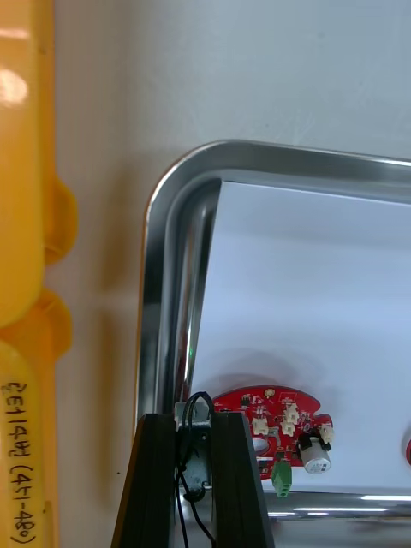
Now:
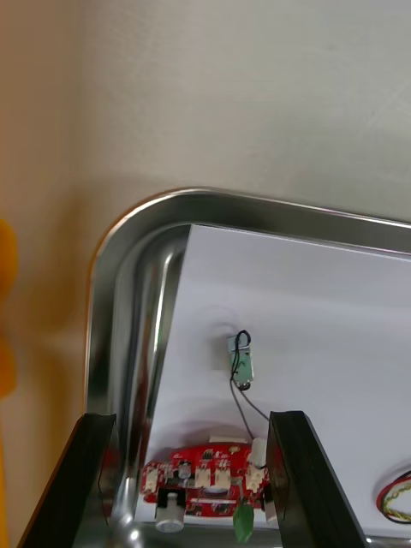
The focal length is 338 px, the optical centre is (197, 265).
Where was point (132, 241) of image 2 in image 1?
[177, 188]
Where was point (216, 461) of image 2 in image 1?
[253, 407]
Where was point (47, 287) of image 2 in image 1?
[99, 249]
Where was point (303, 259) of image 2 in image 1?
[317, 210]
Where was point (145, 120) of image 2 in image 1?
[179, 100]
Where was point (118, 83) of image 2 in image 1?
[157, 71]
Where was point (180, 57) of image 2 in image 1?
[205, 48]
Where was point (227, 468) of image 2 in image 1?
[264, 416]
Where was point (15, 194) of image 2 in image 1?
[75, 168]
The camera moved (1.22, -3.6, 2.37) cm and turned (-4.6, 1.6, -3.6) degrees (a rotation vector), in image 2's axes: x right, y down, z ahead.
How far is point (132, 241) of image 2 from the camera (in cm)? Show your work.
Match in image 1: (177, 188)
Lens distortion: small
With the camera's turn undone = (177, 188) rotated by (4.6, -1.6, 3.6) degrees = (173, 157)
Disparity in y = 157 - 241 = -84 px
Pixels from centre = 157 - 265 = -108 px
Depth = (focal length * move down - pixels from centre * move ahead) / disparity = (338 * (-3.6) - (-108) * 2.37) / (-84) = (-1216.8 - (-255.96)) / (-84) = -960.84 / (-84) = 11.4 cm
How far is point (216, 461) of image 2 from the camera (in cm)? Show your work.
Match in image 1: (253, 407)
Lens distortion: small
With the camera's turn undone = (253, 407) rotated by (4.6, -1.6, 3.6) degrees = (234, 378)
Disparity in y = 378 - 461 = -83 px
Pixels from centre = 378 - 265 = 113 px
Depth = (focal length * move down - pixels from centre * move ahead) / disparity = (338 * (-3.6) - 113 * 2.37) / (-83) = (-1216.8 - 267.81) / (-83) = -1484.61 / (-83) = 17.9 cm
